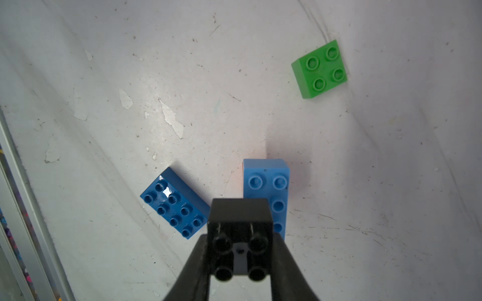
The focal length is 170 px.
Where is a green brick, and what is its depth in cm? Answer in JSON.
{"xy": [318, 69], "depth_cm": 13.6}
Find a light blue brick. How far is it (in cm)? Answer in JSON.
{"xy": [265, 172], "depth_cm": 11.5}
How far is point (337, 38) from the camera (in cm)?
14.7
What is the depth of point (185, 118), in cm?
16.4
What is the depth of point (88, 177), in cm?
18.0
